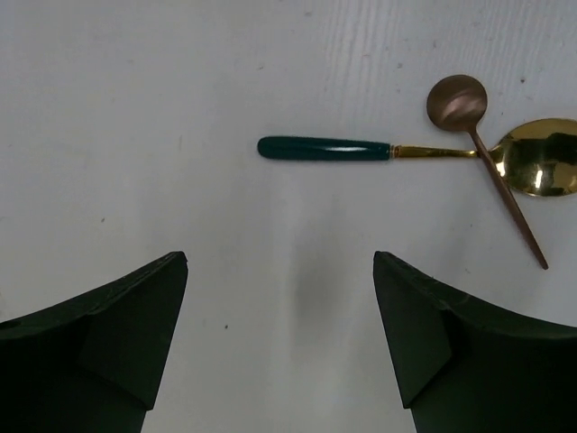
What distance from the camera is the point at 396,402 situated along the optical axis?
261 mm

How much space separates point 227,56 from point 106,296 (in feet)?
0.608

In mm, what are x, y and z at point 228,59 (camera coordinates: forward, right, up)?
(230, -41, 106)

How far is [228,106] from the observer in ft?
0.784

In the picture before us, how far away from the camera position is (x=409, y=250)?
0.740 ft

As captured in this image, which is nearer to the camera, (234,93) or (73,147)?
(234,93)

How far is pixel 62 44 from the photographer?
0.884 feet

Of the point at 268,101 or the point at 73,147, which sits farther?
the point at 73,147

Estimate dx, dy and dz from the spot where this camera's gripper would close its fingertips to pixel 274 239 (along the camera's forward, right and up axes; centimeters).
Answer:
(10.6, -0.6, 0.3)

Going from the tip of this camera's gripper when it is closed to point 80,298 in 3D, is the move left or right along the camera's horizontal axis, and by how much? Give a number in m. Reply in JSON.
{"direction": "left", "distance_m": 0.052}

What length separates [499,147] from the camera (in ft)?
0.629

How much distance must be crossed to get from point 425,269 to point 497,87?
0.366 feet

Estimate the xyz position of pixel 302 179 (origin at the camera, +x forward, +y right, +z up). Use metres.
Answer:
(0.236, 0.008, 0.028)

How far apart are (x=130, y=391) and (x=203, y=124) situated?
7.47 inches

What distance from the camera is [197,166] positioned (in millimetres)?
260

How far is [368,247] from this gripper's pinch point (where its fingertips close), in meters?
0.102

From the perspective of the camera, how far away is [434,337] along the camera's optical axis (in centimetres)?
8.7

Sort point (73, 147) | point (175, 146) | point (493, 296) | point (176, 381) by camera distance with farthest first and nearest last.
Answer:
point (176, 381) → point (73, 147) → point (175, 146) → point (493, 296)

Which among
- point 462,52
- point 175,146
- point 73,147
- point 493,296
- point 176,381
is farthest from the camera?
point 176,381

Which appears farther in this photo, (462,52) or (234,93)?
(234,93)

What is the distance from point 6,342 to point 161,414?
0.355m

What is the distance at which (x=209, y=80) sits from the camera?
0.782 feet

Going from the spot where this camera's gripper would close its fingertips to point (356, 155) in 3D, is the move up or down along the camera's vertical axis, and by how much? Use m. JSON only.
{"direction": "up", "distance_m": 0.056}

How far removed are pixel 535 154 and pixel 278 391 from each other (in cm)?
25.3

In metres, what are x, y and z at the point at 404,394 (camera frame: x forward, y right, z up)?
(0.112, 0.036, -0.055)

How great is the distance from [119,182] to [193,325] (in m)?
0.136

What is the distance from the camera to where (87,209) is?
1.017ft
